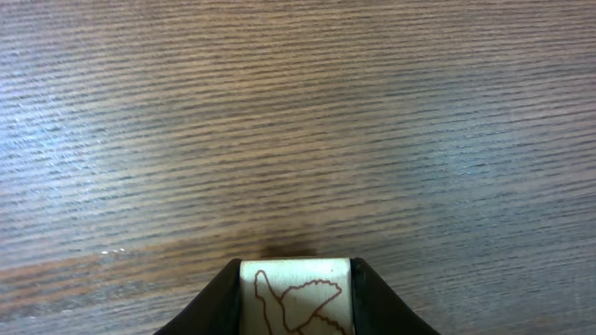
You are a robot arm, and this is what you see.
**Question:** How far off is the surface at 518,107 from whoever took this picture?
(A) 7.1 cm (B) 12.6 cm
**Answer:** B

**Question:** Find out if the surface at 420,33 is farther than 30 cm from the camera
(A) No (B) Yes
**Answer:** A

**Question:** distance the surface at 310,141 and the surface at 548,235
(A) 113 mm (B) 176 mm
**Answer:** A

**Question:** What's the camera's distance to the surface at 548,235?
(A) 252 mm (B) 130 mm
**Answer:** B

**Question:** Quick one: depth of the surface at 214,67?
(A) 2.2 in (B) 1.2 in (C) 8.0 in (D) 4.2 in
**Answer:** D

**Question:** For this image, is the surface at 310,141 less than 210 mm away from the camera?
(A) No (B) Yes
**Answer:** B

